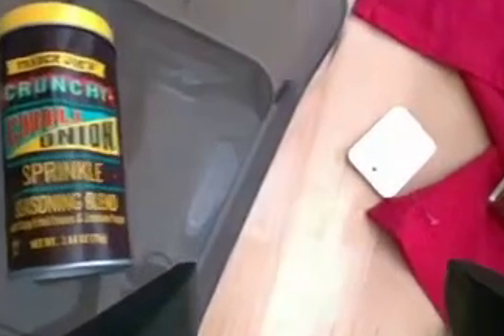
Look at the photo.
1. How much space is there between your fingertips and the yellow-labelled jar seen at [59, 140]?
133 mm
